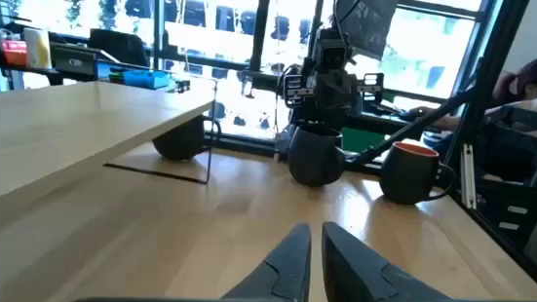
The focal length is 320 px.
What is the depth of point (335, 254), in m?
0.084
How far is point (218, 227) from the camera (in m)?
0.440
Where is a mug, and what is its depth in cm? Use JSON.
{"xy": [315, 152], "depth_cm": 58.7}
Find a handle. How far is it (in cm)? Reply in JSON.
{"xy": [447, 169], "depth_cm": 69.3}
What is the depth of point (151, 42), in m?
2.884
